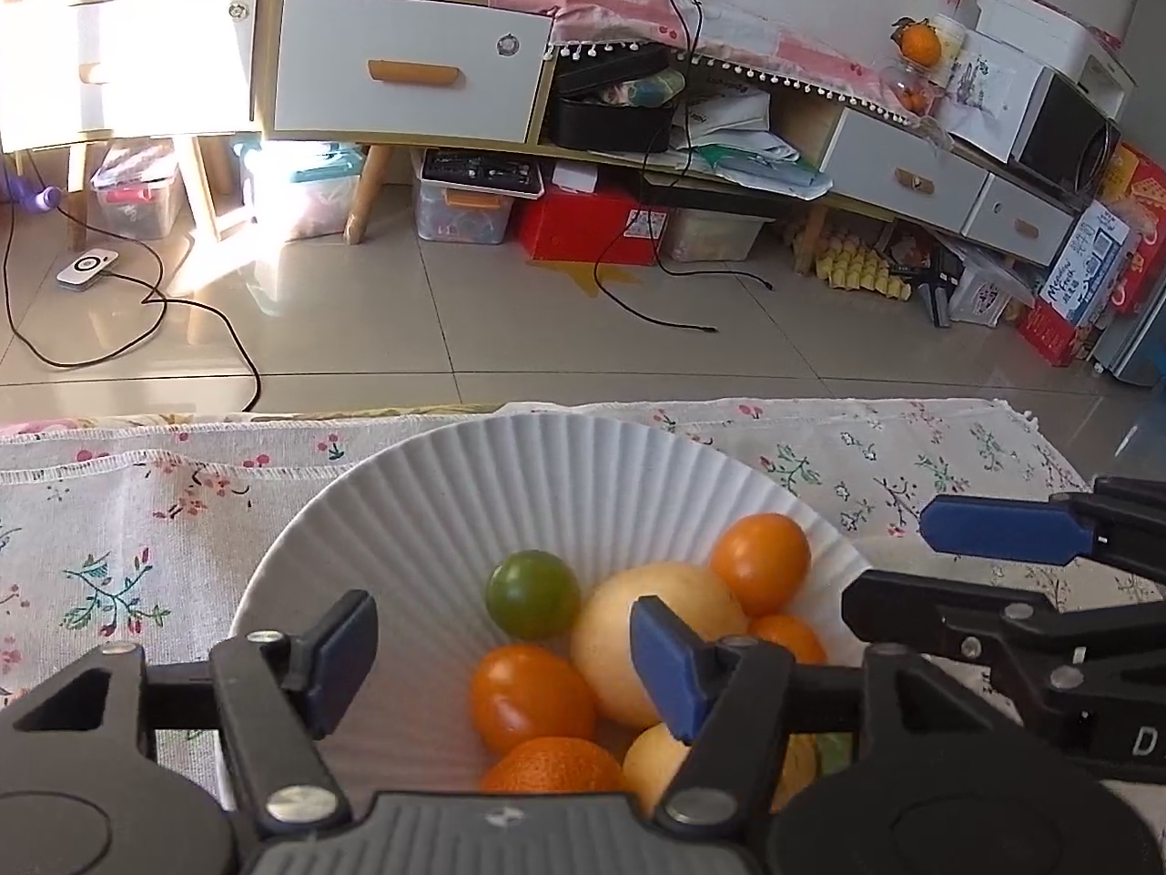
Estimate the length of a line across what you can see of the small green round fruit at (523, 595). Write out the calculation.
Actual size ≈ 2.8 cm
Opposite edges: (483, 595), (581, 595)
Size in the image = 581 − 483 = 98 px
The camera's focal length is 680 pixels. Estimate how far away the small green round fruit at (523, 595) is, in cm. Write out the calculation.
Depth = focal length × actual size / size in the image = 680 × 2.8 / 98 = 19.4 cm
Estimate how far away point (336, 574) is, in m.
0.177
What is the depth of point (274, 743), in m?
0.071
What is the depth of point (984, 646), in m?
0.105
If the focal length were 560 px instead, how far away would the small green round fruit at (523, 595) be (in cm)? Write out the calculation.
Depth = focal length × actual size / size in the image = 560 × 2.8 / 98 = 16.0 cm
